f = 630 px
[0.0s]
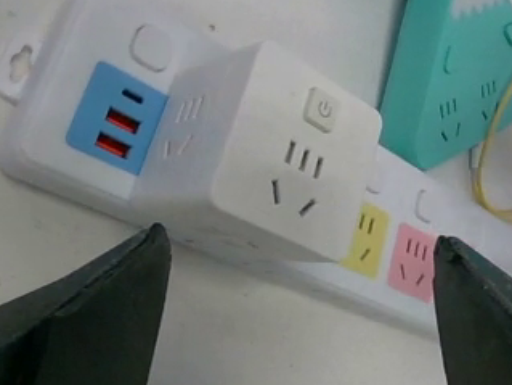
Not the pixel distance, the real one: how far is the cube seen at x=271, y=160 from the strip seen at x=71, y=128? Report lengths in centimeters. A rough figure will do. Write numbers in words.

eight centimetres

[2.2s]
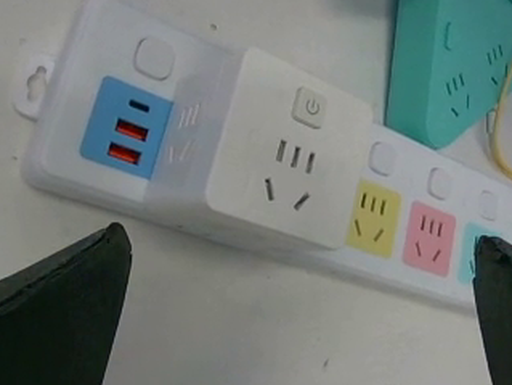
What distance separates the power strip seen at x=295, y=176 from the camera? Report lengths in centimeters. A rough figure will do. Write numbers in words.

twenty-two centimetres

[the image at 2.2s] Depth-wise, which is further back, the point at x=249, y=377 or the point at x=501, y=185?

the point at x=501, y=185

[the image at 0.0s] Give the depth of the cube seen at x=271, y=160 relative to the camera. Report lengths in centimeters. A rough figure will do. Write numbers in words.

twenty centimetres

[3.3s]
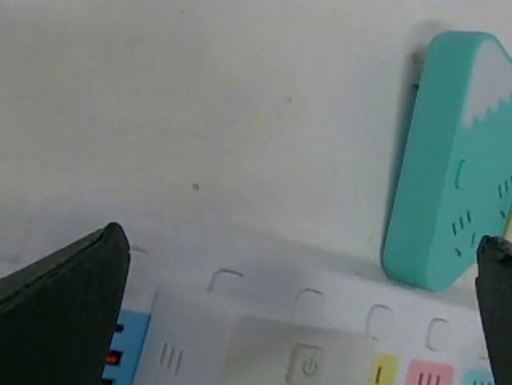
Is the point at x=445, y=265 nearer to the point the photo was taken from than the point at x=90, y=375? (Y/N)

N

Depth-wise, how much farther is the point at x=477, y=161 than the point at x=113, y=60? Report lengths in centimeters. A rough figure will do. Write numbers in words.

five centimetres

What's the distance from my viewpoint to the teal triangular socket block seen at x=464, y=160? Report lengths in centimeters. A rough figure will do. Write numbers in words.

thirty-one centimetres

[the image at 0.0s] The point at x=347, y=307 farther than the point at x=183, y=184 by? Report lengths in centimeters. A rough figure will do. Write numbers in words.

thirteen centimetres

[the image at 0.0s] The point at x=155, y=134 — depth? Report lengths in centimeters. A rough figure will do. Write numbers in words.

twenty-four centimetres

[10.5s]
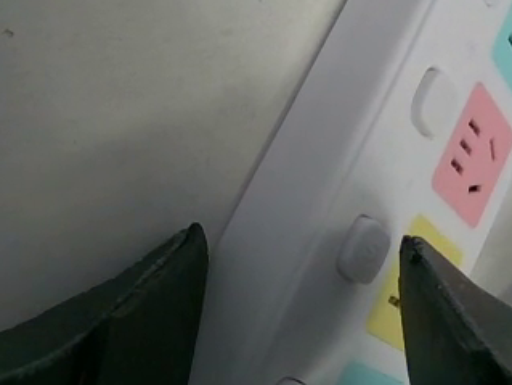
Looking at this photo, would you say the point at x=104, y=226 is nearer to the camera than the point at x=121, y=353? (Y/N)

N

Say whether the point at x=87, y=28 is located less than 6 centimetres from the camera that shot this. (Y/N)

N

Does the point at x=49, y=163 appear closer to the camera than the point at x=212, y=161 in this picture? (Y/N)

Y

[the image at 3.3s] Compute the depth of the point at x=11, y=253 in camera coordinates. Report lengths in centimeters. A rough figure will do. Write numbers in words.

twenty-four centimetres

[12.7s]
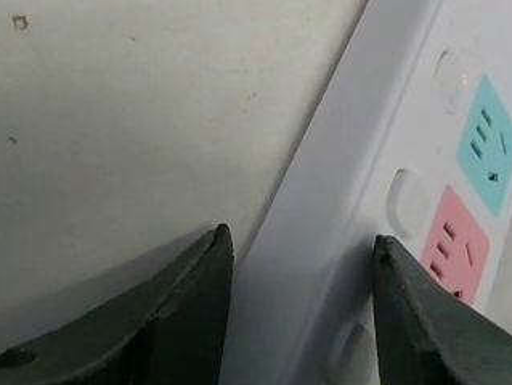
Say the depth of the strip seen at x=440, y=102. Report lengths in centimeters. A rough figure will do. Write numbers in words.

seventeen centimetres

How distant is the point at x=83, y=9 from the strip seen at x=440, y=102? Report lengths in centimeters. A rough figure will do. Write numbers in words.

ten centimetres

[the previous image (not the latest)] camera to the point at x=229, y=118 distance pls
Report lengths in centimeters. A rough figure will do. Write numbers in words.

fifteen centimetres

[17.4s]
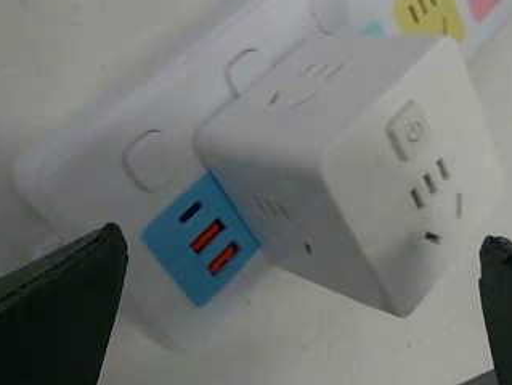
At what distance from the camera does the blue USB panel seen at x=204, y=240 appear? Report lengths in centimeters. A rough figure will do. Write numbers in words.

twenty-one centimetres

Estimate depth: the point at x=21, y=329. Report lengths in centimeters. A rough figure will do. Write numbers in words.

eleven centimetres

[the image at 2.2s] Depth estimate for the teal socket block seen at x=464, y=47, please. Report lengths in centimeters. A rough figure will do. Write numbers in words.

thirty-four centimetres

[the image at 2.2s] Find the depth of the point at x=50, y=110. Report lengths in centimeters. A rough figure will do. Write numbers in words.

twenty-four centimetres

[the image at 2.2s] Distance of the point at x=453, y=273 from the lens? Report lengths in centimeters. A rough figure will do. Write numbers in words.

thirty-four centimetres

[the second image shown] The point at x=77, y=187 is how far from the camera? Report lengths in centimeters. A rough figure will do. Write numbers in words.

twenty-five centimetres

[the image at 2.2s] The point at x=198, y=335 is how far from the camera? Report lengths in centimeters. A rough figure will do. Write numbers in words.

twenty-nine centimetres

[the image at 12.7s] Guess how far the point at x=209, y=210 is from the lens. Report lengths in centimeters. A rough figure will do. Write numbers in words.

sixteen centimetres

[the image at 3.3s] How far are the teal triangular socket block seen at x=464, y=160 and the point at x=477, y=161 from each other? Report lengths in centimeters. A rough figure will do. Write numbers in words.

one centimetre

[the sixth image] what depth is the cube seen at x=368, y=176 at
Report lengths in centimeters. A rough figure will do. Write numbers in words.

sixteen centimetres

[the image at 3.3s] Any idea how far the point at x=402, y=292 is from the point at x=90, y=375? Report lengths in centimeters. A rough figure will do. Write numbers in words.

twenty centimetres

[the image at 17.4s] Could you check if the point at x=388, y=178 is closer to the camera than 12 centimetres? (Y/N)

N

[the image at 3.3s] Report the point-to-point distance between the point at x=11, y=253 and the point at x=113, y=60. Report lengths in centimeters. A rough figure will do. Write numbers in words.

eight centimetres

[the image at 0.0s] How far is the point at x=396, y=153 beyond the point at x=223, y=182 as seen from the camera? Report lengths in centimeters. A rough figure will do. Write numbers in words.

fifteen centimetres

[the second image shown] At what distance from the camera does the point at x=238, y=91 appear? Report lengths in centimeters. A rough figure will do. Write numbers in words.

twenty-one centimetres

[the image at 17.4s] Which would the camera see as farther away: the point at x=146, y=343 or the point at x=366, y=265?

the point at x=146, y=343

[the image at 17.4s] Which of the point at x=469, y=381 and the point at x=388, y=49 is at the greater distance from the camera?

the point at x=469, y=381

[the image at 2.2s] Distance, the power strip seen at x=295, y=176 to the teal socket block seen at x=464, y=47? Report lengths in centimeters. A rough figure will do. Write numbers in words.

seventeen centimetres

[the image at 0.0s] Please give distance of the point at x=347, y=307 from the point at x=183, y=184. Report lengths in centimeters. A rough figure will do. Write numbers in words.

sixteen centimetres

